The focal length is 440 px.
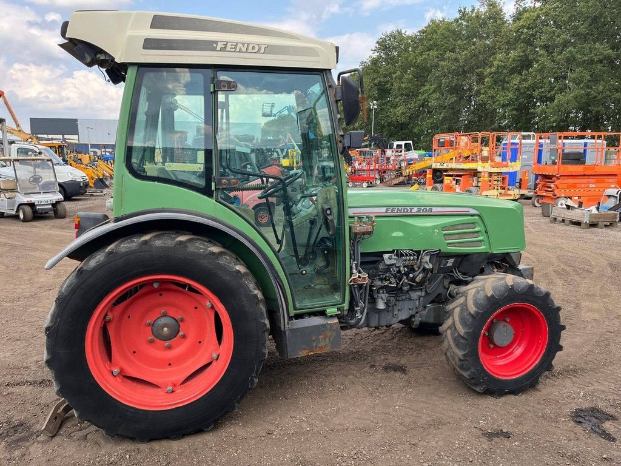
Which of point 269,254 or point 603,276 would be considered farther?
point 603,276

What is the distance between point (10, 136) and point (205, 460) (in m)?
24.6

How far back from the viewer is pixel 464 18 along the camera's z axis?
115ft

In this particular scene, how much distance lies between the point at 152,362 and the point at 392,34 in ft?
161

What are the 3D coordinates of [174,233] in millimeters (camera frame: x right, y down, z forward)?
(-856, 6, 2777)

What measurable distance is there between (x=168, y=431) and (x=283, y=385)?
40.8 inches

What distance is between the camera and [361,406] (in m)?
3.26

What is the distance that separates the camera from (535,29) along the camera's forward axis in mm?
27578

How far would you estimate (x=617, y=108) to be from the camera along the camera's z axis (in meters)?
23.0

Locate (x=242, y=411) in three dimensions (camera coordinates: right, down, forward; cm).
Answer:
(-48, 128, 316)

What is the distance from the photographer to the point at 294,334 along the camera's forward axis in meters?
3.08

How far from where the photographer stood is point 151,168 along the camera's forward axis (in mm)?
2779

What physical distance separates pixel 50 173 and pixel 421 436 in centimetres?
1322

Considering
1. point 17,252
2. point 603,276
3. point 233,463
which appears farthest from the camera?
point 17,252

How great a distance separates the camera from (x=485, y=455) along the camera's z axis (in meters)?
2.72

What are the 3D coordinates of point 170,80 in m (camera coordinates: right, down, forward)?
(-0.87, -0.95, 2.75)

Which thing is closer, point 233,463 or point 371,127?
point 233,463

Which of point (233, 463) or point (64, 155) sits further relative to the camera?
point (64, 155)

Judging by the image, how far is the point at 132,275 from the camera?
265 centimetres

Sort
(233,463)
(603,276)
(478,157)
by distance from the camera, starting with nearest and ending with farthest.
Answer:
1. (233,463)
2. (603,276)
3. (478,157)

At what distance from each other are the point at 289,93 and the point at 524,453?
2740mm

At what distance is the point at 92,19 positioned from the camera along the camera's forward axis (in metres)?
2.60

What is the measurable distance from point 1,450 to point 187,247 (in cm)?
171
